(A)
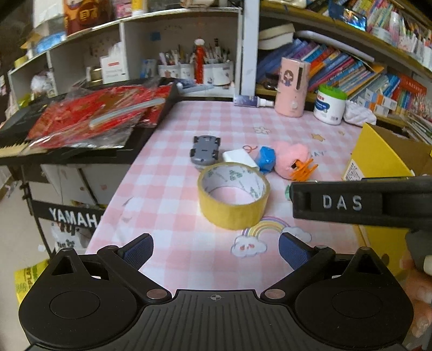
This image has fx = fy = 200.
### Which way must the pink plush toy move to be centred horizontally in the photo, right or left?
left

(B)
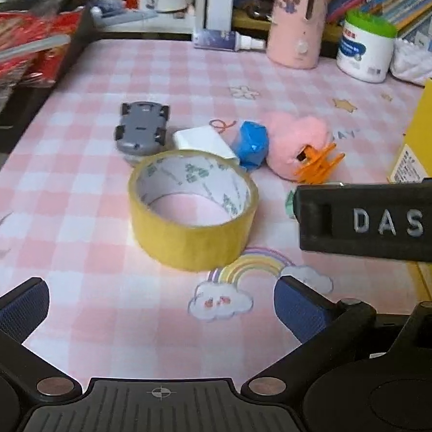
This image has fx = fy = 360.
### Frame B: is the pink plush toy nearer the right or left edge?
right

